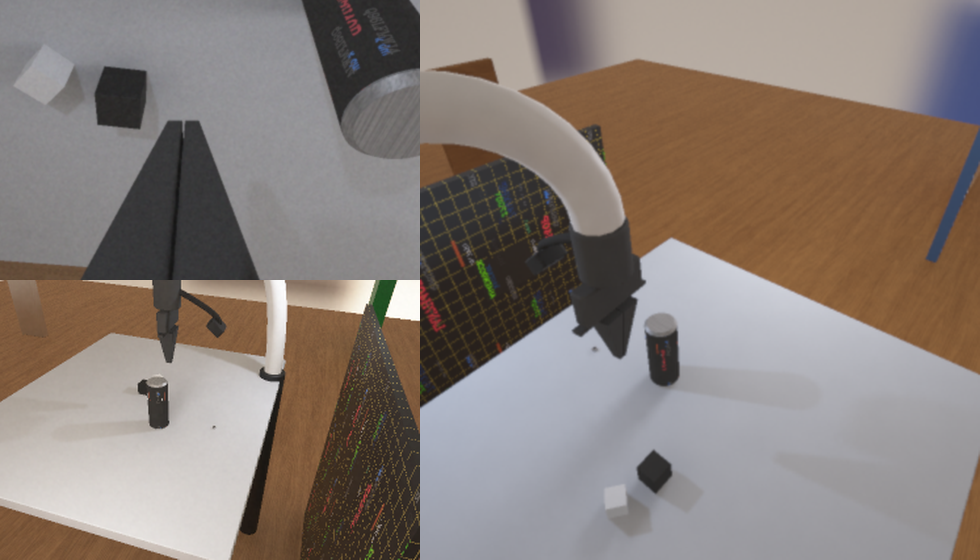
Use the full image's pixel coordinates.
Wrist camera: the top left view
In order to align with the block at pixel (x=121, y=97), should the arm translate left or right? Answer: left
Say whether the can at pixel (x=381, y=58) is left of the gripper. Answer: No.
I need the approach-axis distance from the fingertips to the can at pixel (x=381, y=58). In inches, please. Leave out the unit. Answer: 0.9
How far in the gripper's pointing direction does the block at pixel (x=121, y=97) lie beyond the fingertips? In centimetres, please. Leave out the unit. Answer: 11.0
